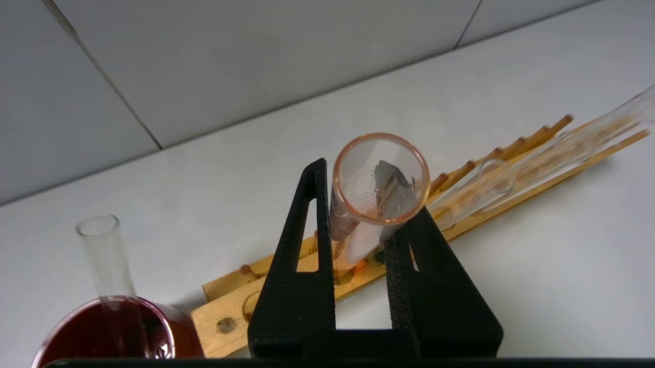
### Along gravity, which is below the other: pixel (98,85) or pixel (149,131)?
pixel (149,131)

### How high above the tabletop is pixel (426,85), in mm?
0

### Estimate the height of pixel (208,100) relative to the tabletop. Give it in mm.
49

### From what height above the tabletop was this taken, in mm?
319

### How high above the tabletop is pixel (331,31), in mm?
90

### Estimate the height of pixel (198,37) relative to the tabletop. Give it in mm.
123

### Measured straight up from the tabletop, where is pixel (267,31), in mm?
110

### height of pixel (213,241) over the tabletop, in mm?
0

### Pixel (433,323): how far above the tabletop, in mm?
246

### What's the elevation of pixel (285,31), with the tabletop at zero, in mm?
105

